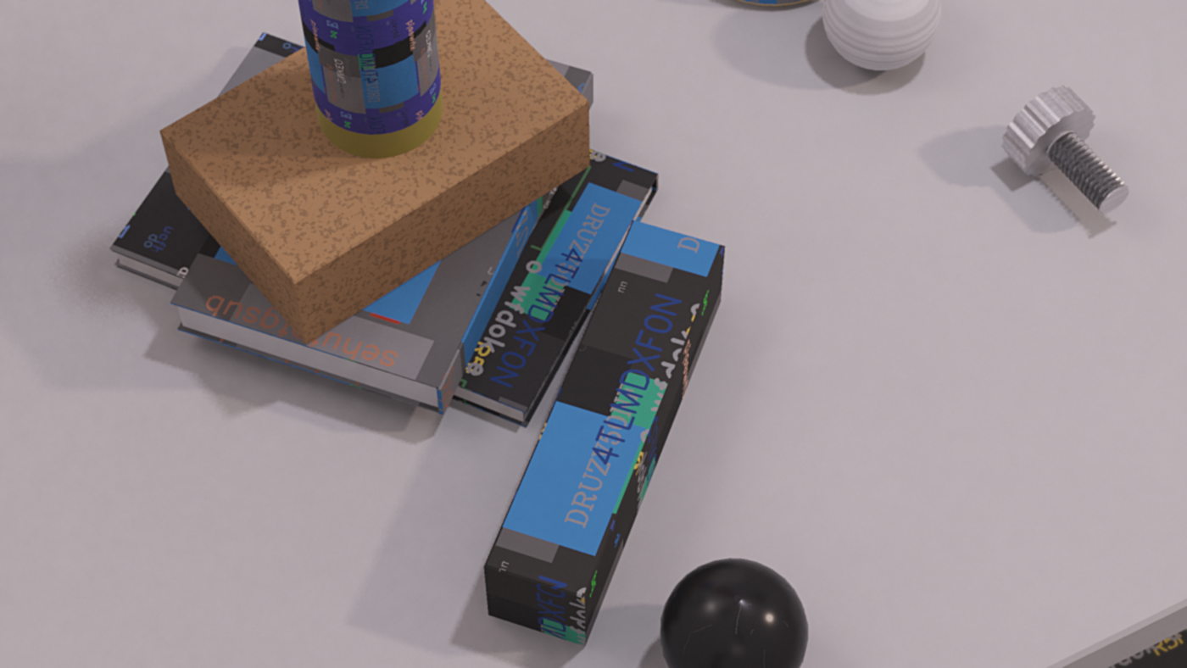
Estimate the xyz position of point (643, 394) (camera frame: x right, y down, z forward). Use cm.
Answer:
(1.9, 2.3, 85.6)

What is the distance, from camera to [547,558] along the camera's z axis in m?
0.817

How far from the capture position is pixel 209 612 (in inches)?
33.50

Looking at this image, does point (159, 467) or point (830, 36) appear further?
point (830, 36)

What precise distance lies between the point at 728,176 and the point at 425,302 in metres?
0.157

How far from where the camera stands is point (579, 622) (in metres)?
0.826

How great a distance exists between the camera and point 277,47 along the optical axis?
99.1cm

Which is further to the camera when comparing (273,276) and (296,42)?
(296,42)

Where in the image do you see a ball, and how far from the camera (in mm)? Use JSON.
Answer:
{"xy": [733, 619], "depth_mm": 789}

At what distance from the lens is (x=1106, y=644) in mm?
844

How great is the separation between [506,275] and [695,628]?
19.2 cm

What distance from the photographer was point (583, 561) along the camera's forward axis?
2.677ft

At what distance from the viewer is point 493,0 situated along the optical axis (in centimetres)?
102.2

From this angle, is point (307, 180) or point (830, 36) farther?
point (830, 36)

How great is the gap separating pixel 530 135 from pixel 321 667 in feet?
0.730

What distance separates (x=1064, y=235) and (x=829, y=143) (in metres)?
0.109

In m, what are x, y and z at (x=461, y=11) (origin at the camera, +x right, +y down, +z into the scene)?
(-0.054, -0.133, 0.918)

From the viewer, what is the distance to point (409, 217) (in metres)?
0.865

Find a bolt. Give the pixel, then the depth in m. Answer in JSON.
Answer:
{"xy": [1062, 146], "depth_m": 0.942}
